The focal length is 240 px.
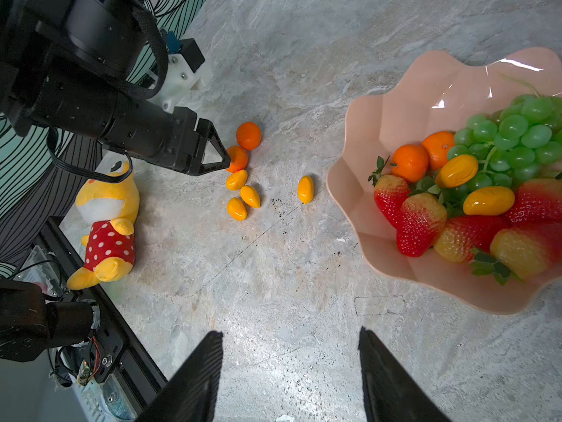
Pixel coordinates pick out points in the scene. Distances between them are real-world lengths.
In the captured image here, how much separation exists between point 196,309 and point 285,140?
0.918 feet

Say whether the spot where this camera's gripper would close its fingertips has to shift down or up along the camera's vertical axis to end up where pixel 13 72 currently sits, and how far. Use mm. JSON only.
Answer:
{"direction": "up", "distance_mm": 136}

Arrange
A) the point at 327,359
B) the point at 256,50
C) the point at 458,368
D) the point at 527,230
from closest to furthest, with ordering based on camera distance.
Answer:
1. the point at 527,230
2. the point at 458,368
3. the point at 327,359
4. the point at 256,50

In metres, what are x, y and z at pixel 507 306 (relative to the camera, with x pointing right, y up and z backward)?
(0.174, -0.069, -0.178)

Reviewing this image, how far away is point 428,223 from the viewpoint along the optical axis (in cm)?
21.6

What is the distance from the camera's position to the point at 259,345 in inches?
12.21

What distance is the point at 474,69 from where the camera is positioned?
0.825 feet

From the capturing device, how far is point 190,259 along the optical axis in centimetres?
39.1

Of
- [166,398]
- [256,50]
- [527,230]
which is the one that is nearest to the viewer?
[166,398]

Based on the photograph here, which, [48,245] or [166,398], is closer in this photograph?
[166,398]

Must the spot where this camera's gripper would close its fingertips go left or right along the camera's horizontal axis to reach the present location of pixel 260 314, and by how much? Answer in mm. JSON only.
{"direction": "left", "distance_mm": 29}

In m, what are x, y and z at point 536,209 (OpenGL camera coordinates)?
(0.219, 0.001, -0.196)

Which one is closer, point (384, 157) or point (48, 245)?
point (384, 157)

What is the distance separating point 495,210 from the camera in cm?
20.5

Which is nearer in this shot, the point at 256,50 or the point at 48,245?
the point at 256,50

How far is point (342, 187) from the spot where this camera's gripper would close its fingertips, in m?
0.201

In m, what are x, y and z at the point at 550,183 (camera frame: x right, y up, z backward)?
(0.232, 0.022, -0.196)

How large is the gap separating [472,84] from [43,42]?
395 millimetres

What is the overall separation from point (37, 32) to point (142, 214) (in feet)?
1.096

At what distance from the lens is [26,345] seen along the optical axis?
1.045 feet

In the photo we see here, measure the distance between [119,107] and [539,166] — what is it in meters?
0.385

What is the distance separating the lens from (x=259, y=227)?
360 mm

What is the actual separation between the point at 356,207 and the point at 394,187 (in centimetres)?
4.4

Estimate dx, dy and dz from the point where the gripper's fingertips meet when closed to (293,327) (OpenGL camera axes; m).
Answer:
(0.014, -0.088, -0.205)

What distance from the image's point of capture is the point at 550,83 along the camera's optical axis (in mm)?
216

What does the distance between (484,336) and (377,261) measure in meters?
0.128

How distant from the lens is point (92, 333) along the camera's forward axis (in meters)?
0.402
